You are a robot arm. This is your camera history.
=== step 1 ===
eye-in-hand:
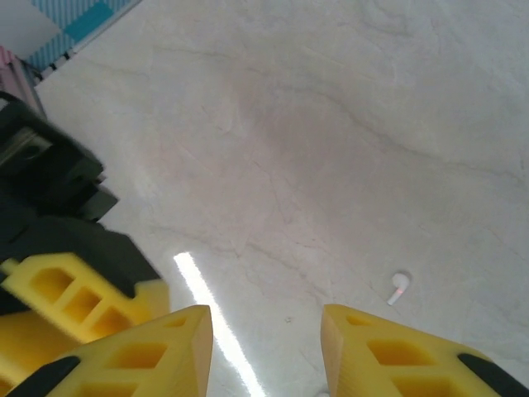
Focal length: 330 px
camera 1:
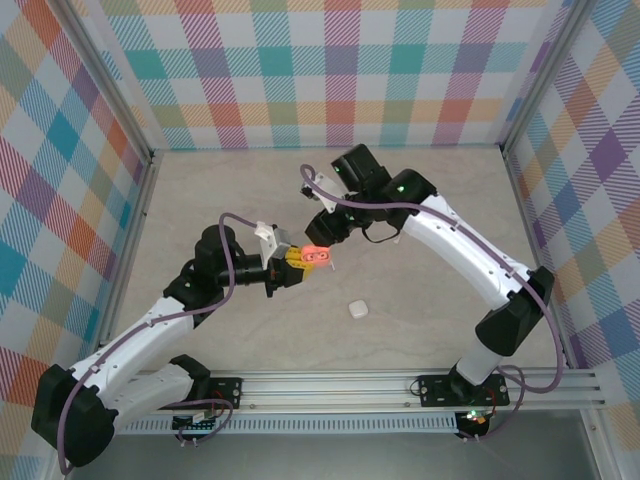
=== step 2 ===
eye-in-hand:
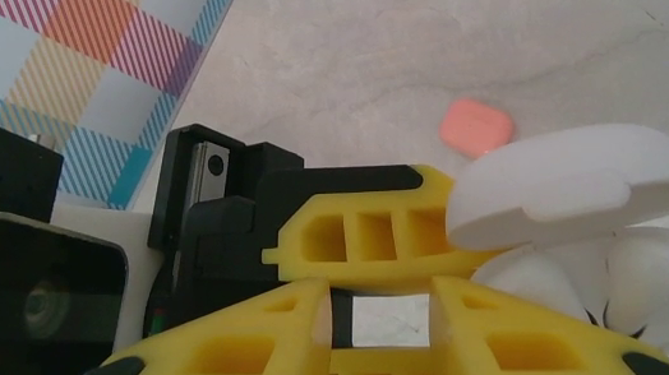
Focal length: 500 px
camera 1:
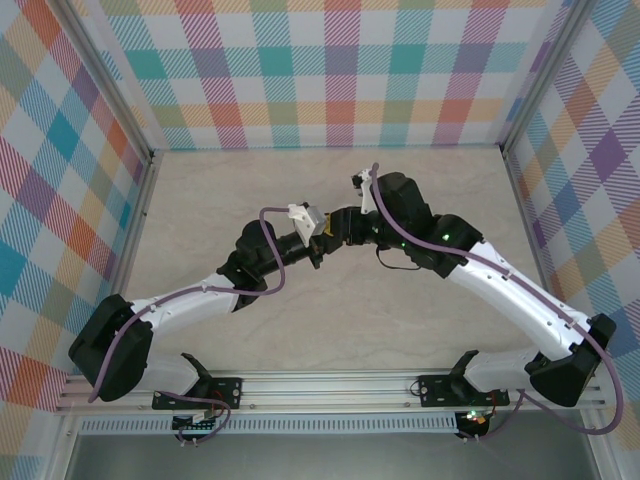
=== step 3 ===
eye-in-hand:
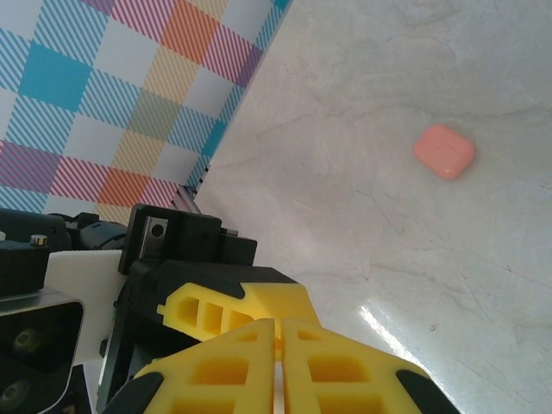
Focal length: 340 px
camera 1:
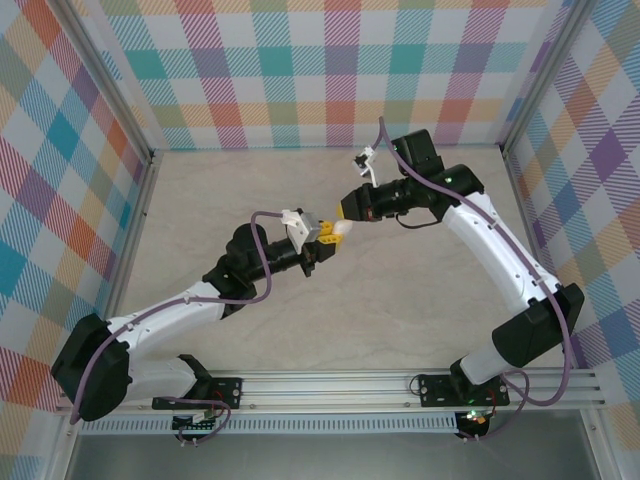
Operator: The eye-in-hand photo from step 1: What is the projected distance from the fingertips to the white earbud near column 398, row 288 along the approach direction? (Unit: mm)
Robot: 184 millimeters
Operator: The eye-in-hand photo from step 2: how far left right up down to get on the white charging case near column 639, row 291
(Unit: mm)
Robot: Right 44 millimeters, then up 8 millimeters
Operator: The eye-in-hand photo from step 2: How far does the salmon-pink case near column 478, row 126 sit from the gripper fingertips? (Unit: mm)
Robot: 330 millimeters
